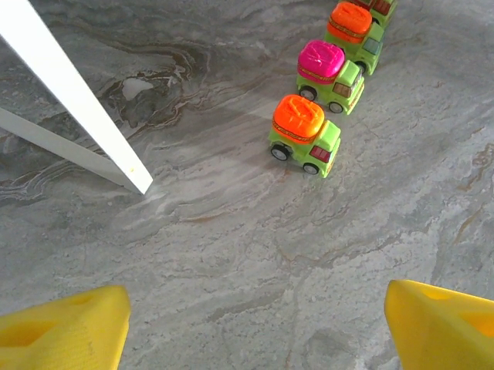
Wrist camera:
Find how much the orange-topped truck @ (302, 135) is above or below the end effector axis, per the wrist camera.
Shift 2.1 cm up to line up.
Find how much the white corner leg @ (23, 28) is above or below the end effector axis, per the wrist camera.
Shift 7.5 cm up to line up.
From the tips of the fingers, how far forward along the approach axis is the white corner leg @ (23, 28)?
The white corner leg @ (23, 28) is 2.1 cm ahead.
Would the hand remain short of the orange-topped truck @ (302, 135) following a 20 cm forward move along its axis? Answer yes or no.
no
